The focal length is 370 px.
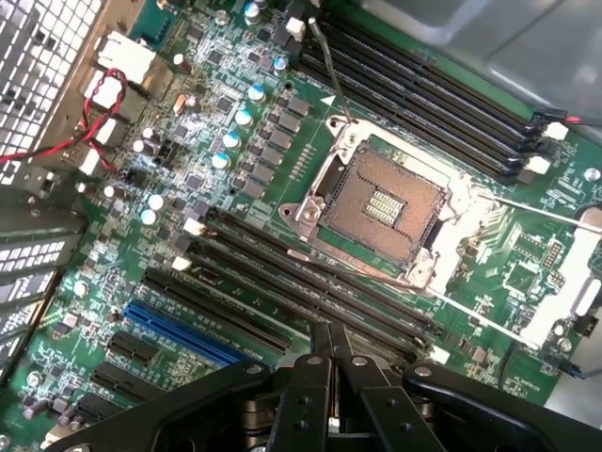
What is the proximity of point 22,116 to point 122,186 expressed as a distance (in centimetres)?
6.0

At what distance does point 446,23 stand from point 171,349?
230 mm

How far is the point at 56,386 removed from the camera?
8.30 inches

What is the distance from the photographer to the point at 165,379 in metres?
0.21

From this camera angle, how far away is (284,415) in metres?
0.08

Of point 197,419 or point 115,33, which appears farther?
point 115,33

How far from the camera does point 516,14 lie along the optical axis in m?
0.16

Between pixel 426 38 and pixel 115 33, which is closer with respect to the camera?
pixel 115 33

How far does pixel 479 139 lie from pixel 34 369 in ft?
0.94

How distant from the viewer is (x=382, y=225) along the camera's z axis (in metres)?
0.21

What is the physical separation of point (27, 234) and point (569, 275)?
9.60 inches

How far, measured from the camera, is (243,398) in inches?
3.82

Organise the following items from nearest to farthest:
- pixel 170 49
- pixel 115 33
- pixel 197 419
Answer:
pixel 197 419 → pixel 115 33 → pixel 170 49

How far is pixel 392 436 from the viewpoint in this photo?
7.2 cm

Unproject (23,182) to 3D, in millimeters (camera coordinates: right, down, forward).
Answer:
(-131, -23, 173)

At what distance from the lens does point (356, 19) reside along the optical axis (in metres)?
0.21

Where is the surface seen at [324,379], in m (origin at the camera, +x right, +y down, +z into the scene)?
(0.006, 0.040, 0.098)

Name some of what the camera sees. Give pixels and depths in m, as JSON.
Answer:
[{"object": "empty CPU socket", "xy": [382, 202], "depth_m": 0.210}]
